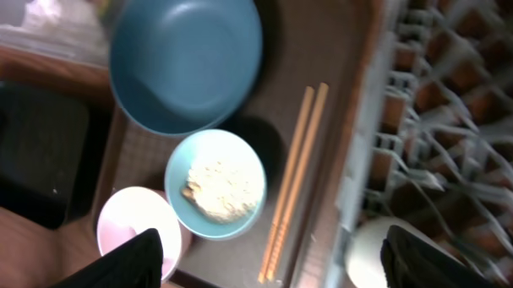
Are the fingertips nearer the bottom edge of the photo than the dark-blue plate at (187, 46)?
yes

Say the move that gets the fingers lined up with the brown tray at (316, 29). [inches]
2.2 inches right / 2.7 inches up

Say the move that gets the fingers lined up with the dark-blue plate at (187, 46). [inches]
4.3 inches left / 1.8 inches up

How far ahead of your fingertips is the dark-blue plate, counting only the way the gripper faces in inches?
12.5 inches

